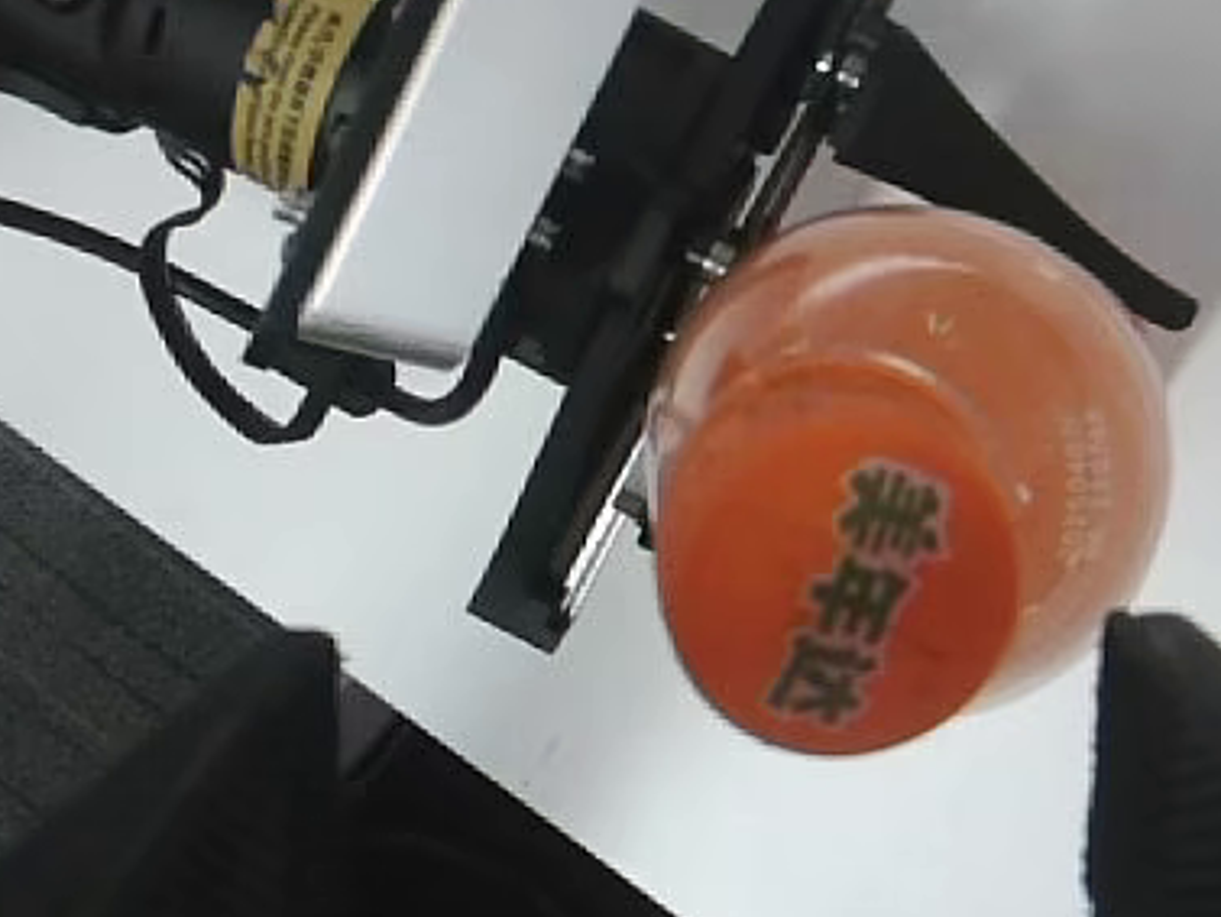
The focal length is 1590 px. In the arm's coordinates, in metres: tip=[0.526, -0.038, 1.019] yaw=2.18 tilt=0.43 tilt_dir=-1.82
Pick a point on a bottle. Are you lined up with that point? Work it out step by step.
Bottle: at (911, 422)
Going straight down, the gripper lands at: (749, 711)
Offset right in the picture ≈ 0.012 m
Offset up in the picture ≈ 0.024 m
Picture right, in the arm's axes = (cos(yaw), sin(yaw)) = (cos(2.18), sin(2.18)) = (-0.572, 0.820)
Picture up, in the arm's axes = (-sin(yaw), cos(yaw)) = (-0.820, -0.572)
Move = offset right · picture right + offset up · picture up = 0.012 · (-0.572, 0.820) + 0.024 · (-0.820, -0.572) = (-0.027, -0.004) m
New position = tip + move = (0.526, -0.038) + (-0.027, -0.004) = (0.499, -0.042) m
Distance to move = √((-0.027)² + (-0.004)²) = 0.027 m
Lined up (within 0.02 m)? 0.027 ≥ 0.02, so no
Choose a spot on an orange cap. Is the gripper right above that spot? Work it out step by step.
Orange cap: at (833, 520)
Going straight down, the gripper lands at: (749, 711)
Offset right in the picture ≈ 0.006 m
Offset up in the picture ≈ 0.016 m
Picture right, in the arm's axes = (cos(yaw), sin(yaw)) = (cos(2.18), sin(2.18)) = (-0.572, 0.820)
Picture up, in the arm's axes = (-sin(yaw), cos(yaw)) = (-0.820, -0.572)
Move = offset right · picture right + offset up · picture up = 0.006 · (-0.572, 0.820) + 0.016 · (-0.820, -0.572) = (-0.017, -0.004) m
New position = tip + move = (0.526, -0.038) + (-0.017, -0.004) = (0.509, -0.042) m
Distance to move = √((-0.017)² + (-0.004)²) = 0.017 m
Lined up (within 0.02 m)? 0.017 < 0.02, so yes
